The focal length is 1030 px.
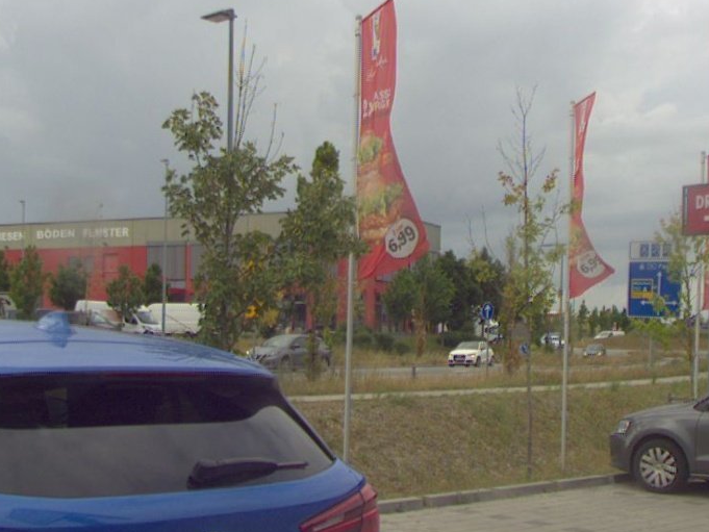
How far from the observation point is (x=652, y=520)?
9113 mm

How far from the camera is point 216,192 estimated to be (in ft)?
46.6

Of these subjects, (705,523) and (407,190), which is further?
(407,190)

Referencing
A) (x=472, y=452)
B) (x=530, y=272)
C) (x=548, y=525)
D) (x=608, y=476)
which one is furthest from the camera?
(x=472, y=452)

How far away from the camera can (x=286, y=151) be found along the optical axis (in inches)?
541

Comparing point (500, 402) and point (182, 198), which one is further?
point (500, 402)

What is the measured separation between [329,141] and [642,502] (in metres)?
18.3

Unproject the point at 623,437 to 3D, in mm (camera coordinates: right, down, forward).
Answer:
(3012, 1873, 11795)

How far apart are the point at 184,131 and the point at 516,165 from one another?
819cm

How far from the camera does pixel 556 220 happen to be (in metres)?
19.0

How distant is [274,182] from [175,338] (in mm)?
10585

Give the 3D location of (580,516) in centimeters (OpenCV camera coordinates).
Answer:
(201, 216, 926)

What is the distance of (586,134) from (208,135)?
33.7 feet

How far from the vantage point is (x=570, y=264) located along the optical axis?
2231 centimetres

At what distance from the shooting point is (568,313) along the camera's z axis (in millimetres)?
22221

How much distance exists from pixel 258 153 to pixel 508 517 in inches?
239

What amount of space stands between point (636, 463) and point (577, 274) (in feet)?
34.5

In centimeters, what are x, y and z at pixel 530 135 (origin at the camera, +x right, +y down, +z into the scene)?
(321, -227, 1955)

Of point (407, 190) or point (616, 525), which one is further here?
point (407, 190)

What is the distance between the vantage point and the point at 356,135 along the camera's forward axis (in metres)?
16.5

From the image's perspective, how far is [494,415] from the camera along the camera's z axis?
23.5 meters

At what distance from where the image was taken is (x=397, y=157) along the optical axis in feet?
50.7

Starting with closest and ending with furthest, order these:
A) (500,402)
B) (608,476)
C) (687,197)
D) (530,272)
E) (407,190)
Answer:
(608,476)
(687,197)
(407,190)
(530,272)
(500,402)
